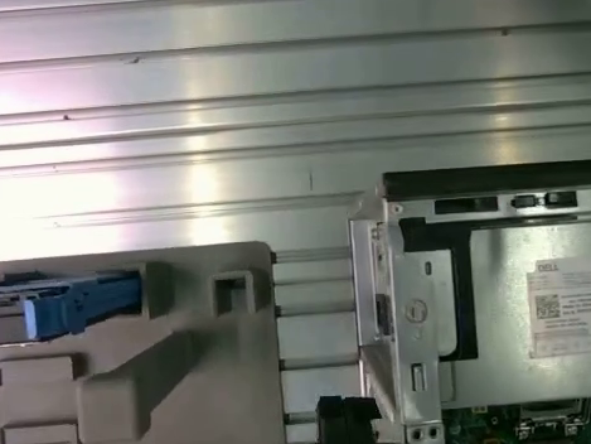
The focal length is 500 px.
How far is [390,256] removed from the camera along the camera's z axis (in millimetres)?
202

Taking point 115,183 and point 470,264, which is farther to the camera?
point 115,183

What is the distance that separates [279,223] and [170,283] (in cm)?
9.0

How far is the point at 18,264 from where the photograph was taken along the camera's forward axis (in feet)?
1.233

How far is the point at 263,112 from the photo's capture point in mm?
381

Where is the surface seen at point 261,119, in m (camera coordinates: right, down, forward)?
(-0.025, -0.078, 0.381)

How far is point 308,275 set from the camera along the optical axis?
0.373 metres

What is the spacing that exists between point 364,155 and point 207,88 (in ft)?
0.426

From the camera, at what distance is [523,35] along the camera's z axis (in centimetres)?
38.1

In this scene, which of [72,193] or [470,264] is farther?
[72,193]

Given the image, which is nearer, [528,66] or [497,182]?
[497,182]

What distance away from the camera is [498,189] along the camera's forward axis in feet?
0.669

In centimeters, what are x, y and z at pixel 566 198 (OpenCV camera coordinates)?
(11.4, -1.0, 20.5)

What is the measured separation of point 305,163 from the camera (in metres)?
0.378

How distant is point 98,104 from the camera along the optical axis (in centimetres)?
38.5

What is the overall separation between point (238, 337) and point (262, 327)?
19 millimetres

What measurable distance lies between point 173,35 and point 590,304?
33.4 cm

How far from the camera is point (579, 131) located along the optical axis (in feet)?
1.233

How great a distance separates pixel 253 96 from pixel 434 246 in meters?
0.225

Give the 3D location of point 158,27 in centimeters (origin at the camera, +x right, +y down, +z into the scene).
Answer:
(-10.5, -14.9, 38.7)

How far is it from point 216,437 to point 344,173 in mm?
215
